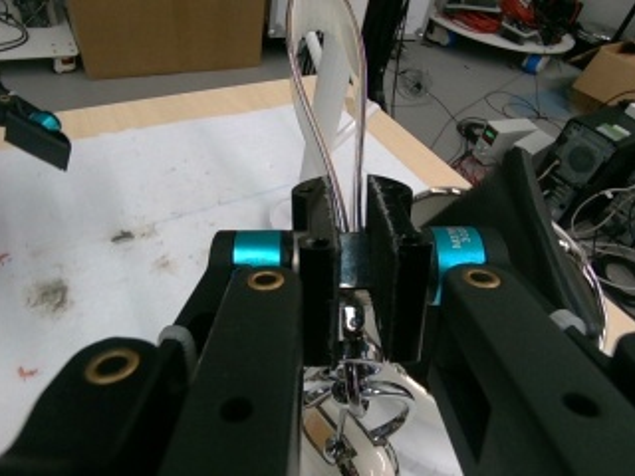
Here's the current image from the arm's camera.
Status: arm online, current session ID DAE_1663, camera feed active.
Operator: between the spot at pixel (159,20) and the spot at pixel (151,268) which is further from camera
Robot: The spot at pixel (159,20).
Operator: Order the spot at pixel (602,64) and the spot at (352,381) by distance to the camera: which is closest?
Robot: The spot at (352,381).
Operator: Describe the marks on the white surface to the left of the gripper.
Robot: It has dark, smudgy stains and a few small reddish marks.
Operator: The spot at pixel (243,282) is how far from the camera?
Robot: 7.5 centimetres.
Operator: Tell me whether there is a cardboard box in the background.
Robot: Yes, there is.
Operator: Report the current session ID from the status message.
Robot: DAE_1663
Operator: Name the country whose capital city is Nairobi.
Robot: Kenya
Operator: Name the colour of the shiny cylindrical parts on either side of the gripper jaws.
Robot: Bright blue
